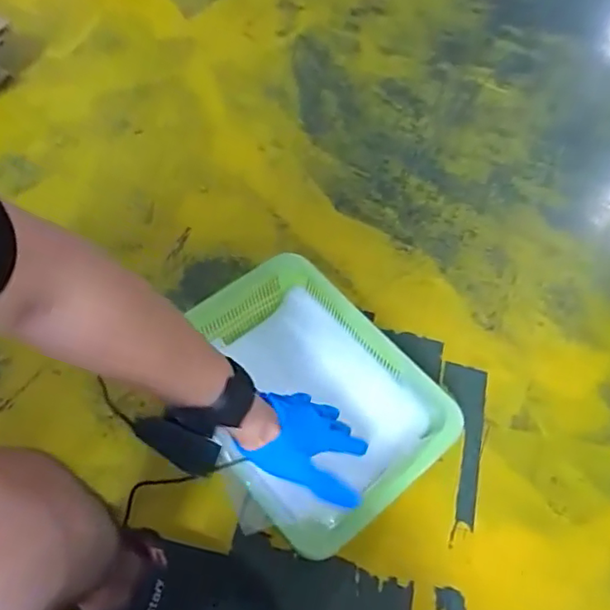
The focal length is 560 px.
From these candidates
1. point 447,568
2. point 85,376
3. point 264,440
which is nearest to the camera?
point 264,440

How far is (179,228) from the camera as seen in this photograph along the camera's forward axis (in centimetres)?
85.0

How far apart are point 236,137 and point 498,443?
24.65 inches

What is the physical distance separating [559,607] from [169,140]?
0.851 meters

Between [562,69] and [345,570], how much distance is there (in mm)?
1000

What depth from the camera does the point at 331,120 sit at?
0.958 meters

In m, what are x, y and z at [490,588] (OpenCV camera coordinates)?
(0.200, 0.306, 0.601)

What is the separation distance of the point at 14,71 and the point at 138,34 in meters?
0.238

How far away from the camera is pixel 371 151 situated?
0.924m

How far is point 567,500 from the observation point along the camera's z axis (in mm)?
647

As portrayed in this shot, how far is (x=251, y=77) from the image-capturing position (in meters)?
1.010

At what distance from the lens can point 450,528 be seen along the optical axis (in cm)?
63.4

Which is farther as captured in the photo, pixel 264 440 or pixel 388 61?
pixel 388 61

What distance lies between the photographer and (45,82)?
1.006 m

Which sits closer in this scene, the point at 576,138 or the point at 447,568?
the point at 447,568

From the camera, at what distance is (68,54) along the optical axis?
3.416 feet

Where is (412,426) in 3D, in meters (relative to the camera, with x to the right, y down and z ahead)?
(0.121, 0.137, 0.632)

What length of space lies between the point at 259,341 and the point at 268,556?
0.252 meters

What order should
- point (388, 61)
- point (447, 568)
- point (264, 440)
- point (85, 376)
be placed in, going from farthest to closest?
point (388, 61)
point (85, 376)
point (447, 568)
point (264, 440)

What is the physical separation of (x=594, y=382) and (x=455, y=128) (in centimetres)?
49.2

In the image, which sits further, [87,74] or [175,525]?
[87,74]

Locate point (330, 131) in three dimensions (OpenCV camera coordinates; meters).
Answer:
(0.043, -0.296, 0.952)

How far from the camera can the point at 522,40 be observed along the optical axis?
111.3 centimetres
